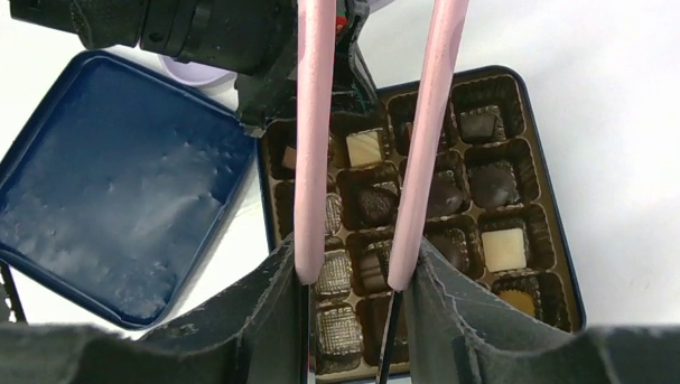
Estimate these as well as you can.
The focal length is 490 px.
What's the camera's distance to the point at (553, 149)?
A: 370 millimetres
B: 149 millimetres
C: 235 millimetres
A: 370 millimetres

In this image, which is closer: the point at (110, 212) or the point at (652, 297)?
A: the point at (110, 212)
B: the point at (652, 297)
B: the point at (652, 297)

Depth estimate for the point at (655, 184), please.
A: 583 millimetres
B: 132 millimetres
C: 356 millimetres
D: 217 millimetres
C: 356 millimetres

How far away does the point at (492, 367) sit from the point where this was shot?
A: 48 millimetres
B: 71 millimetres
A: 48 millimetres

